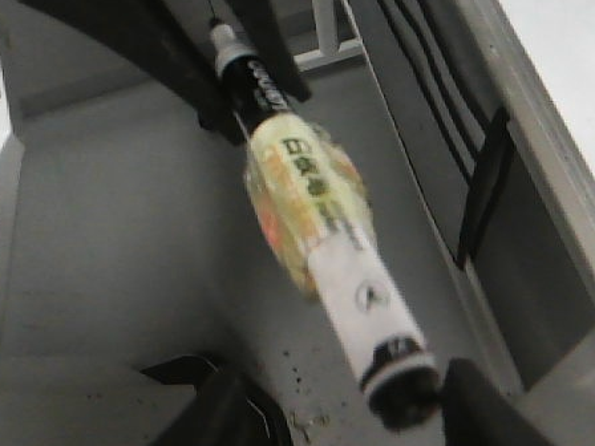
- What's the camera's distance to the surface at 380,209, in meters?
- 1.193 m or so.
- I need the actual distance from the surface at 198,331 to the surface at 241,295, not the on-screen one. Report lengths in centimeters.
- Straight line: 9.6 cm.
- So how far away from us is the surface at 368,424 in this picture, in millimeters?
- I'd estimate 1025 mm.
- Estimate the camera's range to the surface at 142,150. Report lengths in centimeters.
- 135.1 cm, roughly.
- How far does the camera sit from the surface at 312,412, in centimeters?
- 105.2 cm from the camera.
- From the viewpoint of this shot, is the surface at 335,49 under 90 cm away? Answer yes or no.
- no
